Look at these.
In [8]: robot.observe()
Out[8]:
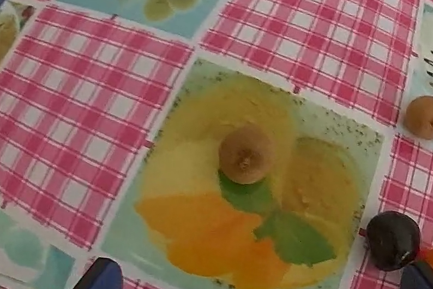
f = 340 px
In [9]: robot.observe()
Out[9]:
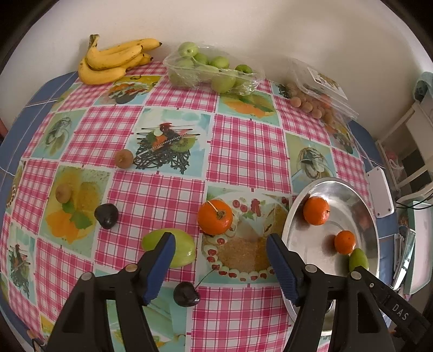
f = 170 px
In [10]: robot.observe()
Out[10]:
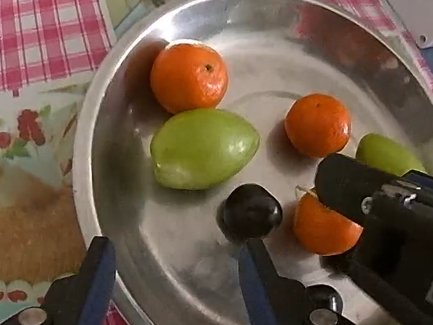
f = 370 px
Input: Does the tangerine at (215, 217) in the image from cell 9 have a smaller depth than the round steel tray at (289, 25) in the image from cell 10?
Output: yep
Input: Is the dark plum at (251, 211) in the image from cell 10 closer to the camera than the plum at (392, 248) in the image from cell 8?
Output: nope
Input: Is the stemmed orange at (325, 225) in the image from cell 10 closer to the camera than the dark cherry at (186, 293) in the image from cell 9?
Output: nope
